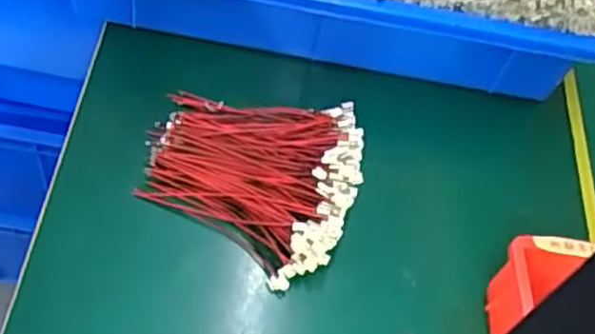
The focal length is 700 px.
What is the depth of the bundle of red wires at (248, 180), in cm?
49.6
